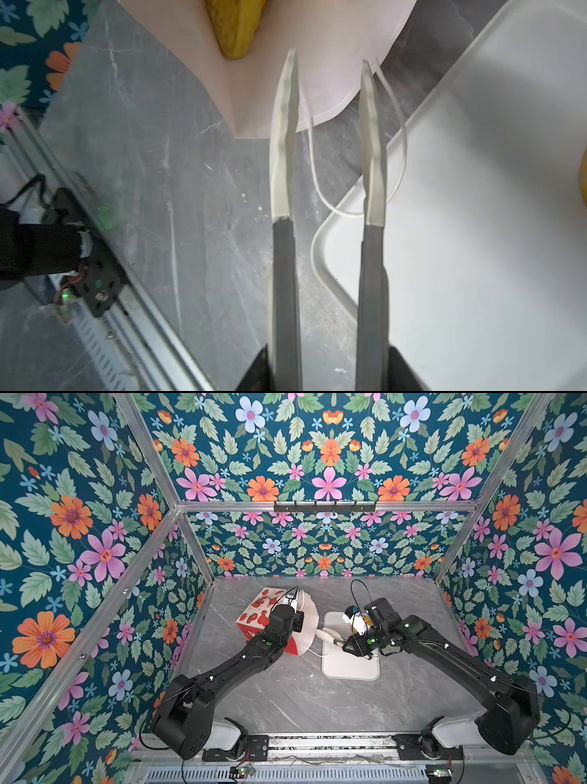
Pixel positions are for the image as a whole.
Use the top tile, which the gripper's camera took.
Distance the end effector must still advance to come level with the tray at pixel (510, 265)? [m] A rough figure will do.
0.11
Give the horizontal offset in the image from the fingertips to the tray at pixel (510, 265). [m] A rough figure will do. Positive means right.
0.15
